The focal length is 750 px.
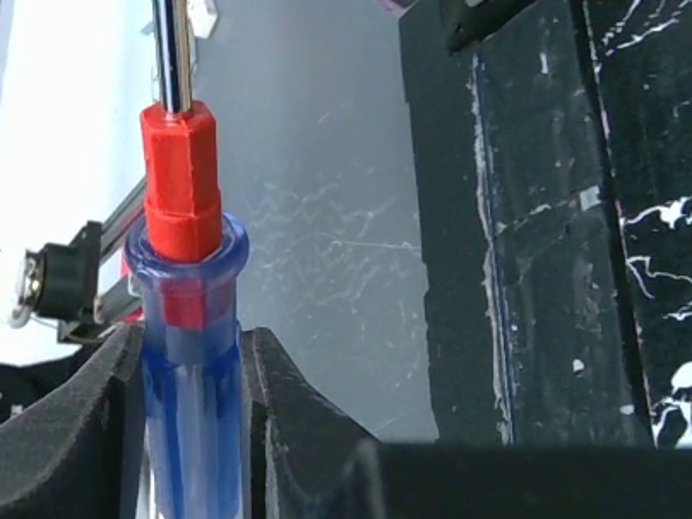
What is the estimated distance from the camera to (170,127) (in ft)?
0.360

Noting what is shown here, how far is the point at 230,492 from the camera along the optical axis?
6.02 inches

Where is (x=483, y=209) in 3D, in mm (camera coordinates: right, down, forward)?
(70, -26, 404)

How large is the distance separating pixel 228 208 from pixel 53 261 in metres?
0.419

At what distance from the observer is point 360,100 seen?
525mm

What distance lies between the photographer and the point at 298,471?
2.96 inches

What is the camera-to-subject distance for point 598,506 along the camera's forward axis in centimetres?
3.5

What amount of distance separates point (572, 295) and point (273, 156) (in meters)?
0.340

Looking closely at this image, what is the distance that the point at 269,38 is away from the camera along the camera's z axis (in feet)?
2.223

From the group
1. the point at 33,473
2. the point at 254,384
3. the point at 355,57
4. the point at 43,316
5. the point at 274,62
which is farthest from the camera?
the point at 43,316

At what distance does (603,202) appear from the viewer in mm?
345

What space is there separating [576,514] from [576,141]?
34.7 centimetres

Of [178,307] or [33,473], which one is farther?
[178,307]

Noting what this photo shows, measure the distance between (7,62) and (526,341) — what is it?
7.442 feet

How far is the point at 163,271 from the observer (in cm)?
11.8

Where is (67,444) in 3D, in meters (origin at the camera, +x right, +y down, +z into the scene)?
(-0.032, 0.021, 0.081)

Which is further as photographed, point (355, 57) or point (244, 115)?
point (244, 115)

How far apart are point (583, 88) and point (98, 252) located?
0.795 m

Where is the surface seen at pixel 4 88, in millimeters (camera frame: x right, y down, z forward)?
(-1058, -532, 2162)

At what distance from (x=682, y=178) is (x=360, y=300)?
0.726 feet

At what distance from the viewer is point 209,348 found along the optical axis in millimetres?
130

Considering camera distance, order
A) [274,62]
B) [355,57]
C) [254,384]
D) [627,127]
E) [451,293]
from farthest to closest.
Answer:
[274,62] → [355,57] → [451,293] → [627,127] → [254,384]

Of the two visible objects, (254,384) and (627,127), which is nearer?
(254,384)
